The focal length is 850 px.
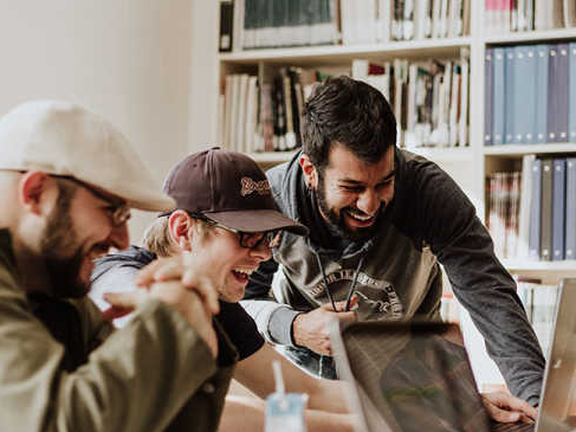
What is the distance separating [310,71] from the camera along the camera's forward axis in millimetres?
3386

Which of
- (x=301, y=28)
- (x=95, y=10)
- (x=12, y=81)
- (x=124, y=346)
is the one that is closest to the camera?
(x=124, y=346)

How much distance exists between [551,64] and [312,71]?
35.7 inches

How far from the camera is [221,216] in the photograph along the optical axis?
1657 mm

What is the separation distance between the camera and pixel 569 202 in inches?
117

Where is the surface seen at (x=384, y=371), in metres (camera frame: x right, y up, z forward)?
(0.13, -0.20, 1.10)

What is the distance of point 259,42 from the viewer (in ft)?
11.0

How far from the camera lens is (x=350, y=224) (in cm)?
206

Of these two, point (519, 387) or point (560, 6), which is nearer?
point (519, 387)

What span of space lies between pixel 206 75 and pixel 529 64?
1250mm

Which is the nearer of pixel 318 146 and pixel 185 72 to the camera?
pixel 318 146

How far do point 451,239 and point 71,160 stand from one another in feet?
4.11

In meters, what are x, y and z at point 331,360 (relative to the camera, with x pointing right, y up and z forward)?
(0.12, -0.39, 2.31)

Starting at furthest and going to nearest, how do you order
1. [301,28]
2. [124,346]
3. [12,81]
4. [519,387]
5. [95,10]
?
1. [301,28]
2. [95,10]
3. [12,81]
4. [519,387]
5. [124,346]

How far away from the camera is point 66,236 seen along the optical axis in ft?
3.43

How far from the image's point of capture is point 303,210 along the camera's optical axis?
214 cm

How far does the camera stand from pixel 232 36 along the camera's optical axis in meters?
3.39

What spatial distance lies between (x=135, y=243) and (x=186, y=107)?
68 centimetres

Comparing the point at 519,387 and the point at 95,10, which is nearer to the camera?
the point at 519,387

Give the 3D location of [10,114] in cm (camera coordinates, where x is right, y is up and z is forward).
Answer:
(-35, 13, 107)

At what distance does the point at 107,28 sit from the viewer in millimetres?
2876

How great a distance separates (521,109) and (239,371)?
1734mm

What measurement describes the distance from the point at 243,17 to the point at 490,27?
964 millimetres
